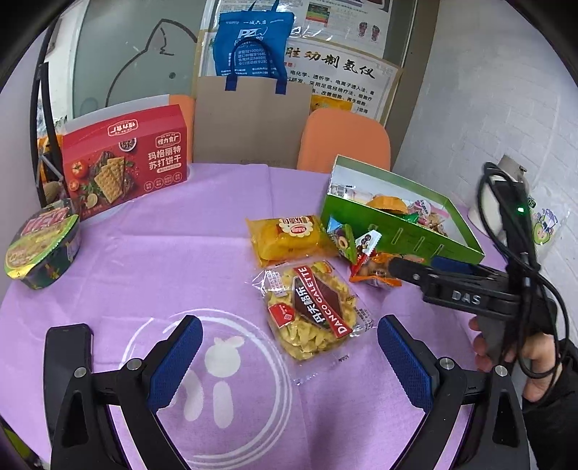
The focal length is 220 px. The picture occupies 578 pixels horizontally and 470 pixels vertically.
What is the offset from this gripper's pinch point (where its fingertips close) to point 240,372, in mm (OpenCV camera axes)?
(-41, 65, 32)

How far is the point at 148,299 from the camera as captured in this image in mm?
190

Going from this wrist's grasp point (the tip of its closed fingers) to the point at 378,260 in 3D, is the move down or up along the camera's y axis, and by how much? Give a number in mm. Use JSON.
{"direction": "up", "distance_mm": 25}

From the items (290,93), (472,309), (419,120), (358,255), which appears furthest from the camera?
(419,120)

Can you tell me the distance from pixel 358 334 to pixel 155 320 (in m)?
0.196

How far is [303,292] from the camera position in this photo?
0.199 m

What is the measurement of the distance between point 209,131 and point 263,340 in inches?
29.07

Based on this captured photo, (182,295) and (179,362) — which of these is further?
(182,295)

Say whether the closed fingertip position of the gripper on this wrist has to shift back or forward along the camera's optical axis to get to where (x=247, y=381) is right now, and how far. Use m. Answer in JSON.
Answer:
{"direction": "forward", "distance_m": 0.027}

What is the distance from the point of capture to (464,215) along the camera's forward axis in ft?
1.753

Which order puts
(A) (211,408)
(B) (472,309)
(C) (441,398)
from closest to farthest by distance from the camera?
(C) (441,398)
(B) (472,309)
(A) (211,408)

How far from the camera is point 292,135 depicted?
2.411 ft

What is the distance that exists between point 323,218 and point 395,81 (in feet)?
3.343

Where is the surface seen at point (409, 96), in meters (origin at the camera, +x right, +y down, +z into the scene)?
(0.602, -0.784, 0.800)

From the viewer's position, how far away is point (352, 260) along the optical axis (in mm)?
254

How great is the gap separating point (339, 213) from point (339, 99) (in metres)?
0.881

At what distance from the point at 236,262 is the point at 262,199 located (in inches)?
5.79

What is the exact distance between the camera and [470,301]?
0.378ft

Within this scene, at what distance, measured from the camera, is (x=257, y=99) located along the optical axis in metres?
0.623

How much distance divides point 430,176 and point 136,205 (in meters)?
1.054

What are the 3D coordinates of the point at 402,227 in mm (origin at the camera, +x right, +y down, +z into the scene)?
(147, -32, 265)

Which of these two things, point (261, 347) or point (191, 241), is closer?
point (261, 347)

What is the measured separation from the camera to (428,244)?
10.49 inches

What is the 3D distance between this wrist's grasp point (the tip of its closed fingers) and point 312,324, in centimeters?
5.8

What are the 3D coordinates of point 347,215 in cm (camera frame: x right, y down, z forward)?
(7.4, -4.7, 27.7)

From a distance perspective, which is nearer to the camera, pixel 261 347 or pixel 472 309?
pixel 472 309

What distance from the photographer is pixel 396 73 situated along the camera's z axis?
72.2 centimetres
